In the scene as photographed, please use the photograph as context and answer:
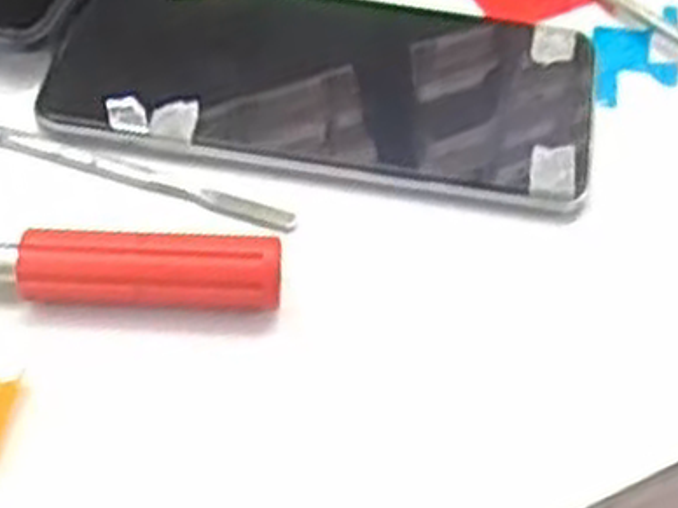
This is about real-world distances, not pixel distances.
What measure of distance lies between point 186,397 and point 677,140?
0.170 m

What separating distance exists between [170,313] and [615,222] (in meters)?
0.128

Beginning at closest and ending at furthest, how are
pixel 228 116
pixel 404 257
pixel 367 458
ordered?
pixel 367 458 < pixel 404 257 < pixel 228 116

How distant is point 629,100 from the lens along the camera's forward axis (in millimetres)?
417

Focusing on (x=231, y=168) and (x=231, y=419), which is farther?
(x=231, y=168)

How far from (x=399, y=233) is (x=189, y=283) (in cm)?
6.5

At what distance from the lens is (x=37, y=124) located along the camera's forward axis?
0.391 meters

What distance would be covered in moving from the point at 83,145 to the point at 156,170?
0.90 inches

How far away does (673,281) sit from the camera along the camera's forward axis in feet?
1.202

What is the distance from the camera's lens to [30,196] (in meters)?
0.379

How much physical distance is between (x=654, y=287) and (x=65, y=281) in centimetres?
15.6

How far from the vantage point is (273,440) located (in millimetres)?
331

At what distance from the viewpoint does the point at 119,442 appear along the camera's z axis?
12.99 inches

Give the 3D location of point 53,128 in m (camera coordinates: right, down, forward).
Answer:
(-0.082, -0.036, 0.390)

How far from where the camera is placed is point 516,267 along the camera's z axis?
1.216 ft

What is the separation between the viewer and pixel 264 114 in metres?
0.734

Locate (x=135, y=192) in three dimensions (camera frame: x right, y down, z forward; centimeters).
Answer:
(-5.7, -1.7, 38.0)

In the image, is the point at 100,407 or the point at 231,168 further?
the point at 231,168

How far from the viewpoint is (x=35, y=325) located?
0.348m

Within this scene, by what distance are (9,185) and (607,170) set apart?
0.566ft

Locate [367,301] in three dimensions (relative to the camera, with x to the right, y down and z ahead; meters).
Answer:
(0.008, 0.013, 0.360)

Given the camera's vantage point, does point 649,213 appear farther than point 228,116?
No

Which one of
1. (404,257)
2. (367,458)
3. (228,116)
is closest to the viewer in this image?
(367,458)
